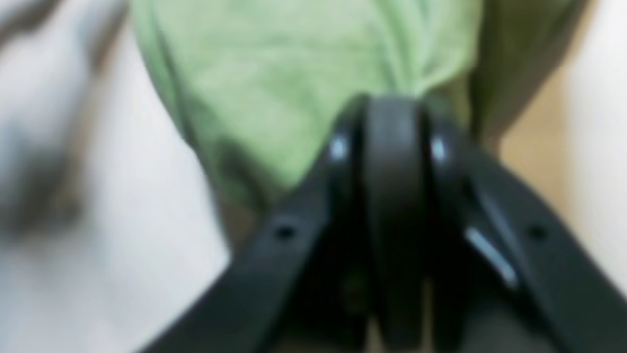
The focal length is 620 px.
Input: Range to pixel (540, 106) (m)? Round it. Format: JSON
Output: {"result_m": 0.23}
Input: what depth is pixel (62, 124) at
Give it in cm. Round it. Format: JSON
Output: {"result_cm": 28}
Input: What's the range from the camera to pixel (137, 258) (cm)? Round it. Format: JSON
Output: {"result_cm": 25}
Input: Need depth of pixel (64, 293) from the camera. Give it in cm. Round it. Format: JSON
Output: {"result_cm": 25}
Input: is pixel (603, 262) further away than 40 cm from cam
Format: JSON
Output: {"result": false}
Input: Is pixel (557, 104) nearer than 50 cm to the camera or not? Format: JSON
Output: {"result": true}
